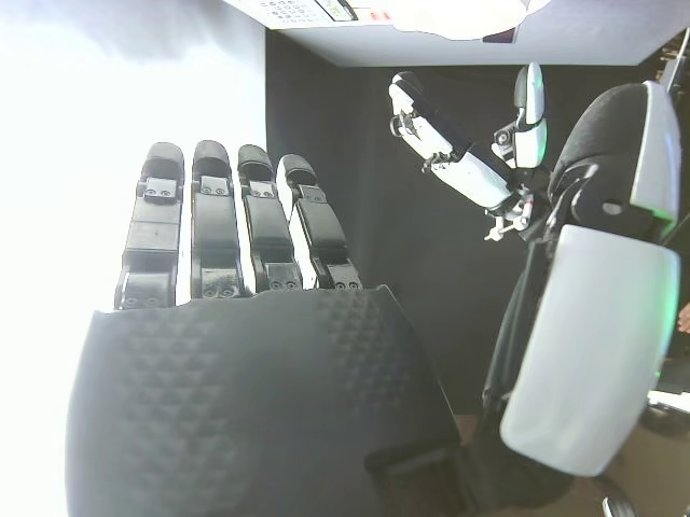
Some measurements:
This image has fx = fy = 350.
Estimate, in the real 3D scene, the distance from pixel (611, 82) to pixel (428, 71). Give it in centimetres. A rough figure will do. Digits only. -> 34
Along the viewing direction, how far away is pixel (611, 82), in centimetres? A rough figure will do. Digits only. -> 60
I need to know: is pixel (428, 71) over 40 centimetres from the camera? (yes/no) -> yes
